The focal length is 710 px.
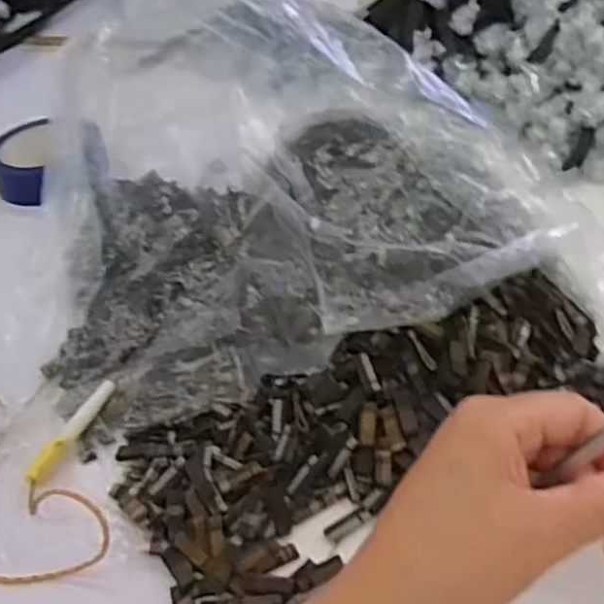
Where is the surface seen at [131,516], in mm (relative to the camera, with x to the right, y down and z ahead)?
(-102, 128, 431)

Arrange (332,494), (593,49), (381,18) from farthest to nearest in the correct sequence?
(381,18) > (593,49) > (332,494)

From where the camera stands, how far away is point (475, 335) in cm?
46.8

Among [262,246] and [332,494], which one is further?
[262,246]

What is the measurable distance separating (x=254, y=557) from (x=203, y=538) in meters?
0.03

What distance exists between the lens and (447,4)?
2.632 ft

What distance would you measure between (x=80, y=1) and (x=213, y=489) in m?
0.94

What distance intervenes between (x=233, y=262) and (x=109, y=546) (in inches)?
8.75

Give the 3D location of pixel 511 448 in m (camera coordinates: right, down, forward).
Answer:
(0.091, 0.063, 0.311)

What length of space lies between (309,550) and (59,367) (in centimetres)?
23.2

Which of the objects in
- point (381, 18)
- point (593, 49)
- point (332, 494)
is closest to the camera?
point (332, 494)

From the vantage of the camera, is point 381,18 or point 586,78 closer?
point 586,78

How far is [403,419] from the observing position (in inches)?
17.59

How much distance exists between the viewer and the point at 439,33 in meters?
0.77

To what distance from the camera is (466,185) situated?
51.9 cm

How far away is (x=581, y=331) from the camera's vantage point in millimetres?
487

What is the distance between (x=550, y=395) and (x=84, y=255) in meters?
0.39

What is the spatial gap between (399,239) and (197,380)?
17.5 cm

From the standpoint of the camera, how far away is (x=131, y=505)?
0.44 metres

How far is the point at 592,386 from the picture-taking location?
0.48 m

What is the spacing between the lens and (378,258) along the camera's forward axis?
50.0 cm

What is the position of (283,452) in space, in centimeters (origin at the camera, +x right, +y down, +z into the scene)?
(-1.2, 9.2, 44.1)

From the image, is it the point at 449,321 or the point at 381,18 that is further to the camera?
the point at 381,18
